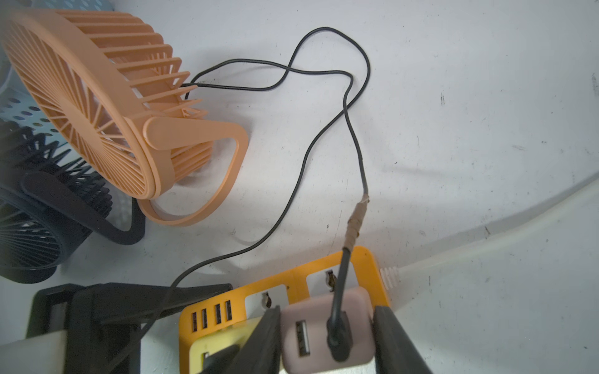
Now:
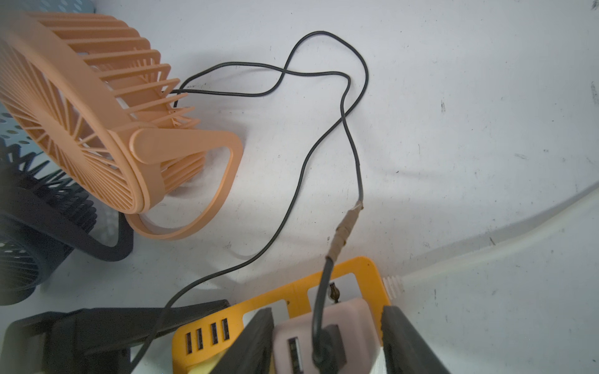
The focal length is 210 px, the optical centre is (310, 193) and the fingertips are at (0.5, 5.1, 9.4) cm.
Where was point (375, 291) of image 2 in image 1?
[372, 281]
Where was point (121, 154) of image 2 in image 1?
[135, 140]
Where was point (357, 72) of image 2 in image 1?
[359, 66]
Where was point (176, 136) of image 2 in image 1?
[186, 125]
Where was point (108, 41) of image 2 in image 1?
[125, 36]
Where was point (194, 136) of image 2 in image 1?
[202, 125]
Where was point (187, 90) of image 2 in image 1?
[197, 84]
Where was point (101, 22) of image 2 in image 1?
[120, 19]
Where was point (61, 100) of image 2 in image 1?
[83, 90]
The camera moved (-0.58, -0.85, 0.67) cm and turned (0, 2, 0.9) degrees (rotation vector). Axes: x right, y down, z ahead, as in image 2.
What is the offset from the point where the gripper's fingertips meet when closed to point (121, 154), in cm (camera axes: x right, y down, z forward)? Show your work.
In image 1: (135, 140)
Lens distortion: small, but non-square pixels can throw off triangulation
Estimated depth ≈ 12.5 cm
Right of the camera ≈ -11.4 cm
Down from the camera ≈ -2.2 cm
From the fingertips = (right, down, depth) - fingertips = (-11.4, -2.2, 12.5) - (0.5, 5.1, 9.4) = (-11.9, -7.3, 3.1) cm
If I closed now, would that point be between the fingertips? no
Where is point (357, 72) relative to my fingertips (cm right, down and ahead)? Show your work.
In image 1: (359, 66)
Lens distortion: small
Without the rotation = (359, 66) rotated by (0, -2, -0.9) degrees = (349, 66)
Disparity in x = 349 - 357 = -8 px, too small to triangulate
Estimated depth ≈ 21.1 cm
Right of the camera ≈ 4.7 cm
Down from the camera ≈ -11.5 cm
From the fingertips = (right, down, depth) - fingertips = (4.7, -11.5, 21.1) - (0.5, 5.1, 9.4) = (4.2, -16.6, 11.7) cm
If I closed now, would that point be between the fingertips? no
